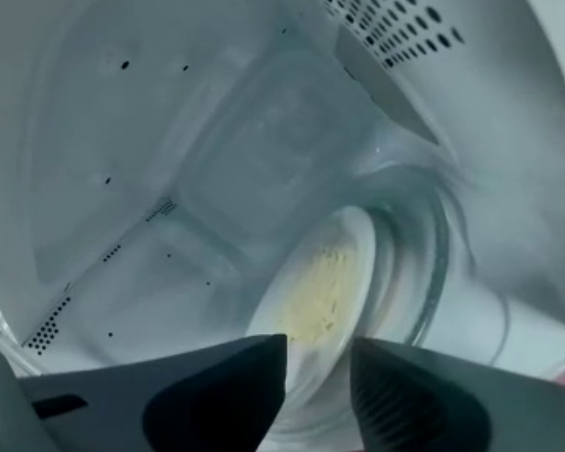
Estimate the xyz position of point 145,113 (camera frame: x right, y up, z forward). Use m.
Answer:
(-0.108, 0.084, 0.164)

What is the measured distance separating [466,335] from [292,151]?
0.248m

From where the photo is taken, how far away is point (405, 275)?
11.2 centimetres

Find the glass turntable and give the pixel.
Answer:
(427, 272)

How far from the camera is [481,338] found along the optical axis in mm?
67

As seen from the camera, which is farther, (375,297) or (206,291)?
(206,291)

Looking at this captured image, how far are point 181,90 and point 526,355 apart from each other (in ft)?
0.862

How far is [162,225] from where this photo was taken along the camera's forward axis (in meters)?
0.310

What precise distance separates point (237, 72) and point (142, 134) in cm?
11.0

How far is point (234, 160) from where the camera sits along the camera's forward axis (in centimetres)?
29.0

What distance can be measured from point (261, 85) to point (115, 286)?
0.264m

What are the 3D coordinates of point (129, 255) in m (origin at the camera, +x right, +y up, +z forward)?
(-0.177, -0.034, 0.257)

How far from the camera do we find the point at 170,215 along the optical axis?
322mm

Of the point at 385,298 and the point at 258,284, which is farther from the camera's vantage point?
the point at 258,284

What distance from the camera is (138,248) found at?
0.272 metres

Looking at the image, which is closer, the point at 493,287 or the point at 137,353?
the point at 493,287

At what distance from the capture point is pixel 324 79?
22.1 cm

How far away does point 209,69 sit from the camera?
17.9 centimetres
